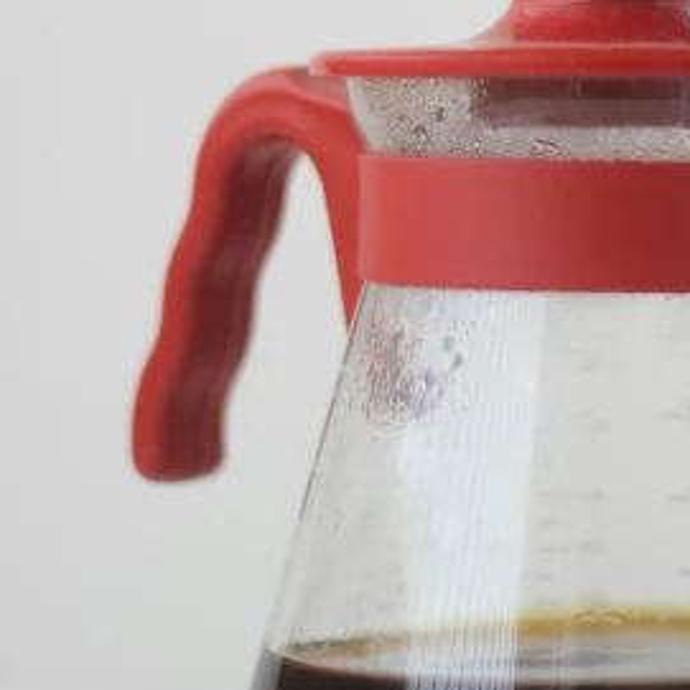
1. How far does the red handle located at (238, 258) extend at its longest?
3.2 inches
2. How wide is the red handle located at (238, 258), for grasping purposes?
1.4 inches
